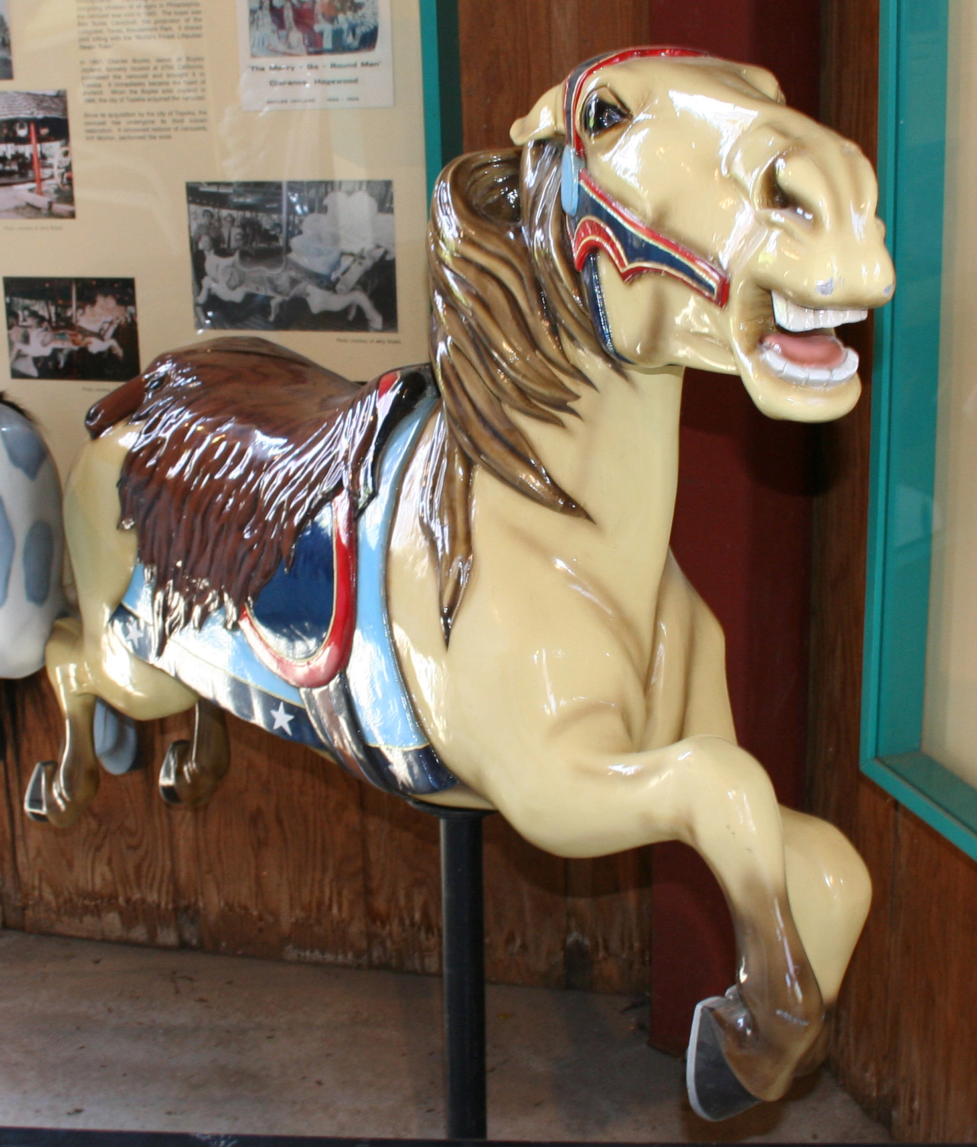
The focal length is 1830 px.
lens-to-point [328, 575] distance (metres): 1.97
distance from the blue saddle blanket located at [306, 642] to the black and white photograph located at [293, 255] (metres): 1.27
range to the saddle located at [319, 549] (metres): 1.98
